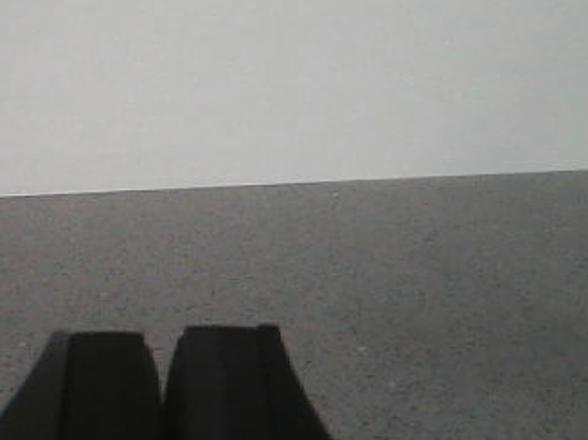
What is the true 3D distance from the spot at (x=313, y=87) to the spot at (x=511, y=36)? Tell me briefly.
Best guess: 6.0 inches.
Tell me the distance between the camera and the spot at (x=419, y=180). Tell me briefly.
I'd estimate 28.3 inches.
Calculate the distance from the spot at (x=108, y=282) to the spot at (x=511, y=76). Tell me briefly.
About 14.4 inches.
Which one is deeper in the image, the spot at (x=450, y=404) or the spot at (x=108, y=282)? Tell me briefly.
The spot at (x=108, y=282) is further away.
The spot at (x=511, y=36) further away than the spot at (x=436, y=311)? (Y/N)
Y.
